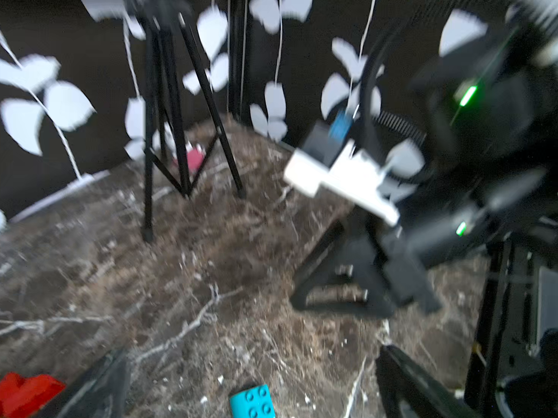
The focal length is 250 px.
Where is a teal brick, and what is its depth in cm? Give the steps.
Pixel: (252, 406)
Opposite edges: (231, 412), (272, 402)
Apparent size = sqrt((272 - 231)**2 + (412 - 402)**2) = 42 px
Actual size ~ 4.9 cm
Distance from the camera = focal length * actual size / apparent size = 250 * 4.9 / 42 = 29.2 cm
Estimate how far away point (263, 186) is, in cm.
57.7
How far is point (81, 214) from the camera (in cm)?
48.6
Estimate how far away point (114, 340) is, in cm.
34.9
